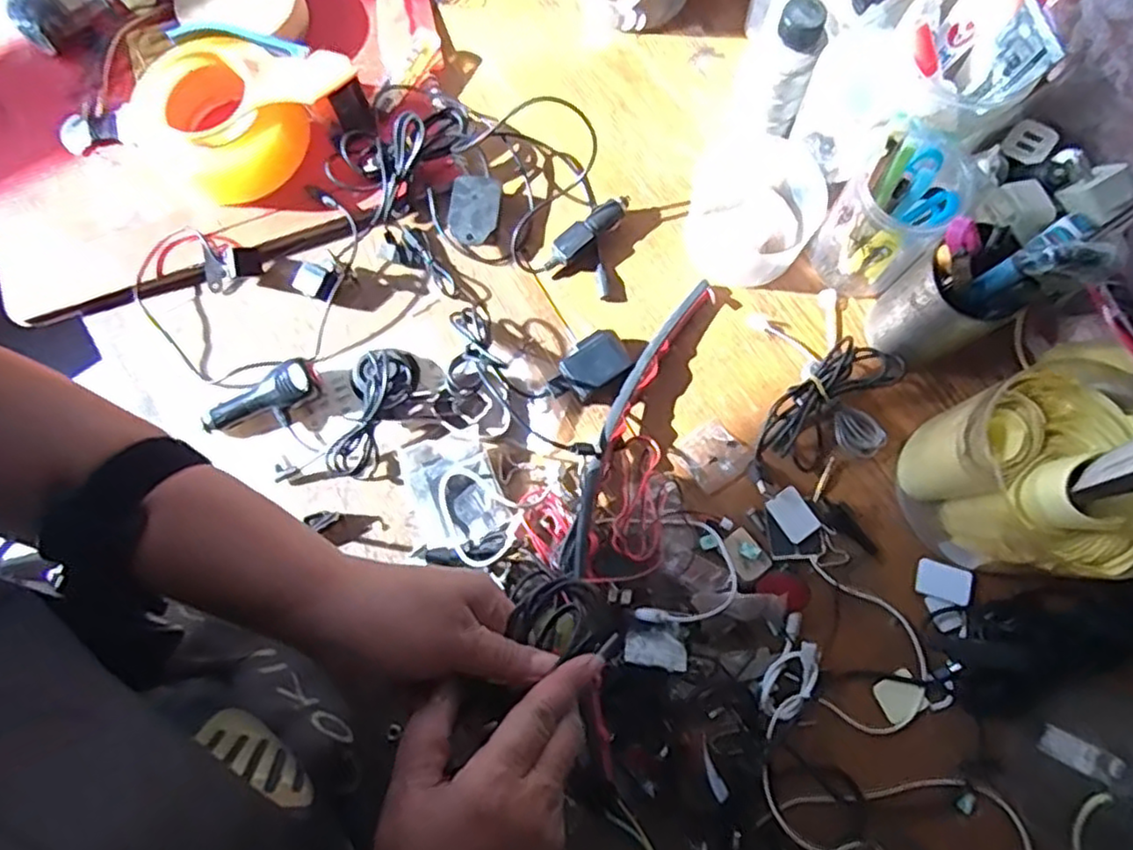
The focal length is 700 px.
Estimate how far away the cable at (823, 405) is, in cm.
52.0
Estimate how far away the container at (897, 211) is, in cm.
50.2
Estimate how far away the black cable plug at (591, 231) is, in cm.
56.2
